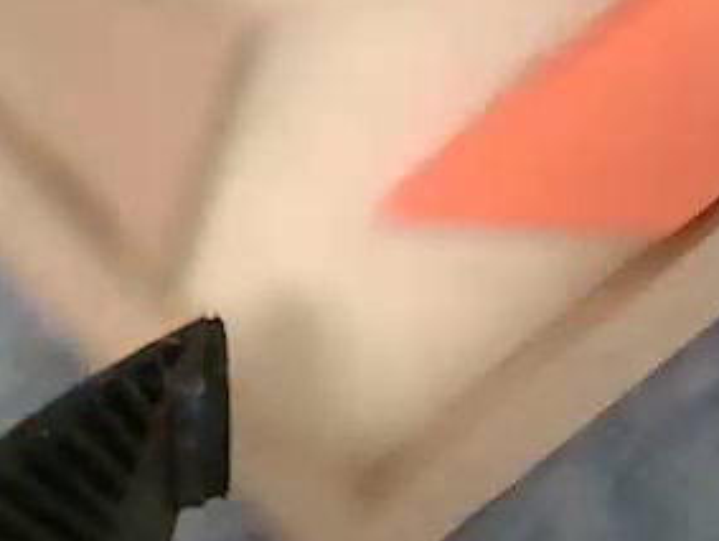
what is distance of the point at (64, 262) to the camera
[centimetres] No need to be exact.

Close to 13 cm.

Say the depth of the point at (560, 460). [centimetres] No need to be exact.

Estimated at 16 cm.

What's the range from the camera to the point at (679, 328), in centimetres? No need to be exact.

Estimated at 15 cm.

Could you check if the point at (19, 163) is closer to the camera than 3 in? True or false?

False

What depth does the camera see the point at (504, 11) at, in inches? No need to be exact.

5 in or so.

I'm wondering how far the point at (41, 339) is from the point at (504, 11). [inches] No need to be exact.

I'd say 3 in.

